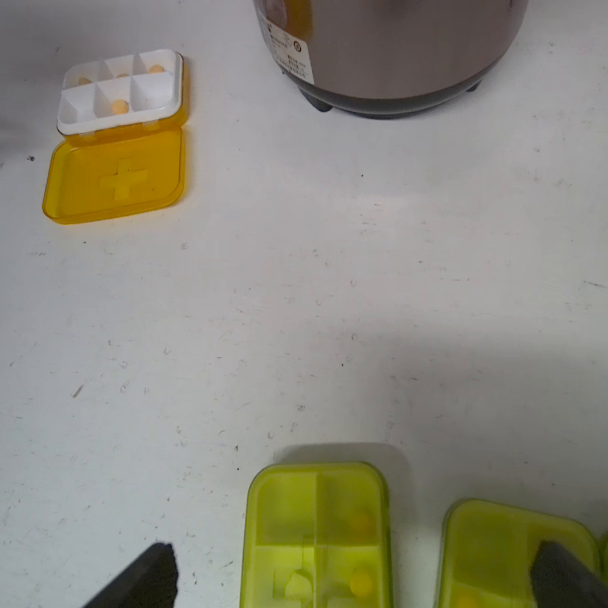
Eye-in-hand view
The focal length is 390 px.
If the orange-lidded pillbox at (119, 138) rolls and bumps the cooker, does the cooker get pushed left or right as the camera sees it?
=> right
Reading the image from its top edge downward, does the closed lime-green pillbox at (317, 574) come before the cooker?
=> no
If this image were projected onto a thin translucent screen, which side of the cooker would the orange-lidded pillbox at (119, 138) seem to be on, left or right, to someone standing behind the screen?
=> right
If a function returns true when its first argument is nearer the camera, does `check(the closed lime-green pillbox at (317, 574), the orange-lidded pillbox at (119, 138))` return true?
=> yes
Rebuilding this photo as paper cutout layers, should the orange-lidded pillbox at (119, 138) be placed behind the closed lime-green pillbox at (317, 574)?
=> yes
